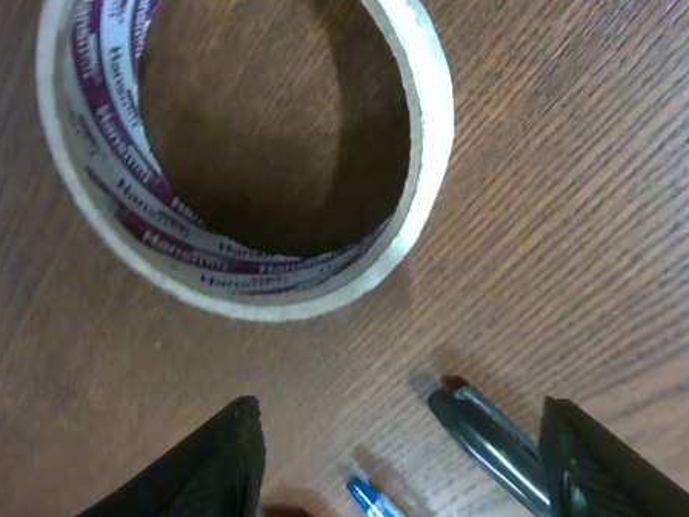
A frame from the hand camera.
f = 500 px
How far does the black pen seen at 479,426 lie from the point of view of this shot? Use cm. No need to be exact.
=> 14 centimeters.
